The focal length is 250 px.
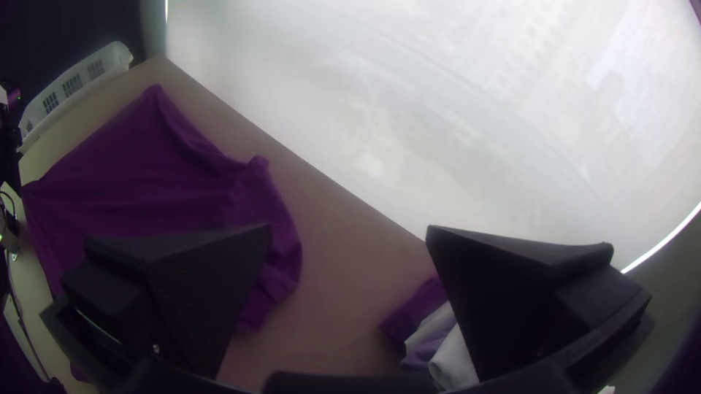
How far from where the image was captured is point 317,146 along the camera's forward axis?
0.74m

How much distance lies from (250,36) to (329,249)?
646mm

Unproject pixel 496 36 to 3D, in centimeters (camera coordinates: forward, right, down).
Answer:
(38.7, 28.9, -26.1)

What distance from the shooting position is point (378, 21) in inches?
19.12

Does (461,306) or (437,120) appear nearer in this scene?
(461,306)

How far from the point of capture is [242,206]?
357 mm

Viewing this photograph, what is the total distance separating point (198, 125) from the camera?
452 mm

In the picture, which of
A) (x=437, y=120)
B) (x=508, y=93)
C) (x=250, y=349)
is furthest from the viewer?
(x=437, y=120)

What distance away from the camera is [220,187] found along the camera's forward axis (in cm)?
37.5

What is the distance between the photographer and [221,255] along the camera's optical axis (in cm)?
6.6

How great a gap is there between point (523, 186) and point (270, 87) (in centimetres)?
75.0

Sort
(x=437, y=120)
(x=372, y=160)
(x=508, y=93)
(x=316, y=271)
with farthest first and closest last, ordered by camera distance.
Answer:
1. (x=372, y=160)
2. (x=437, y=120)
3. (x=508, y=93)
4. (x=316, y=271)

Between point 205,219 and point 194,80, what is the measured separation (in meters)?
0.41

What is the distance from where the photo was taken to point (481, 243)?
0.07 m

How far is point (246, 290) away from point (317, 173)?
385 mm

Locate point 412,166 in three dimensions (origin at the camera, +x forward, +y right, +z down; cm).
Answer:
(62.3, 15.4, -0.2)

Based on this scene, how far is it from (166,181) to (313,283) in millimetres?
299

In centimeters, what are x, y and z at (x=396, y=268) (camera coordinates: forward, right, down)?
(38.5, 7.4, 16.6)

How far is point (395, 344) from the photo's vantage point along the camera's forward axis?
30.1cm

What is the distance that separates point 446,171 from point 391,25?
1.202 feet

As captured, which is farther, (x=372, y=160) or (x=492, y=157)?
(x=372, y=160)

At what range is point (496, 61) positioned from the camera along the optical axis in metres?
0.42

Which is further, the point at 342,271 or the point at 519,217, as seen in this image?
the point at 519,217
